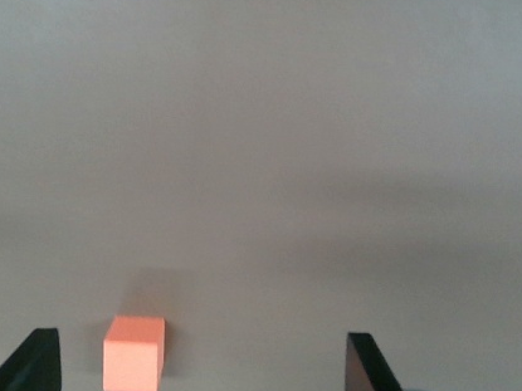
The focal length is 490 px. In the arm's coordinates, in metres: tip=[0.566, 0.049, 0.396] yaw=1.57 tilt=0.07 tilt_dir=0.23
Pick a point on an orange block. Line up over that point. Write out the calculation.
Orange block: pixel (133, 355)
Going straight down, the gripper lands at: (220, 151)
Gap right in the picture: about -0.101 m
Gap up in the picture: about -0.220 m
Picture right, in the arm's axes = (cos(yaw), sin(yaw)) = (cos(1.57), sin(1.57)) = (0.001, 1.000)
Picture up, in the arm's axes = (-sin(yaw), cos(yaw)) = (-1.000, 0.001)
Move = gap right * picture right + gap up * picture up = -0.101 * (0.001, 1.000) + (-0.220) * (-1.000, 0.001) = (0.220, -0.101) m
New position = tip + move = (0.566, 0.049) + (0.220, -0.101) = (0.786, -0.052) m
Length of the move = sqrt(0.220^2 + (-0.101)^2) = 0.242 m
Already lined up (within 0.02 m)? 0.242 >= 0.02, so no
